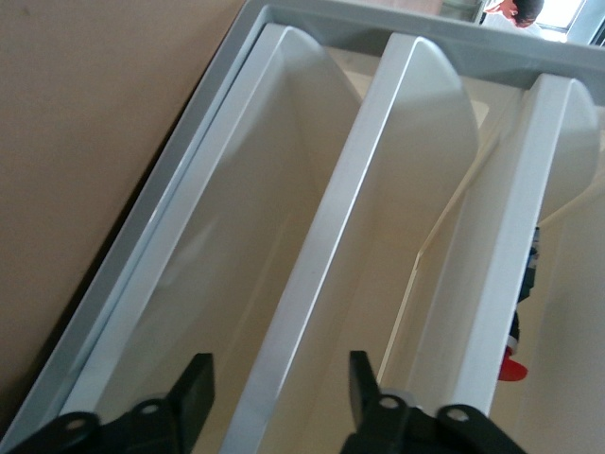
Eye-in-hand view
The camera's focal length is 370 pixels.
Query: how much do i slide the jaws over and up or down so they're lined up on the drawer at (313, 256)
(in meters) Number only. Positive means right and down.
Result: [0.013, -0.054]
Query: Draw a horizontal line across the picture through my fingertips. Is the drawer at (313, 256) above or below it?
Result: above
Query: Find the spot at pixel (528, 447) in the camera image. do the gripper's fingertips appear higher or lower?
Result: higher
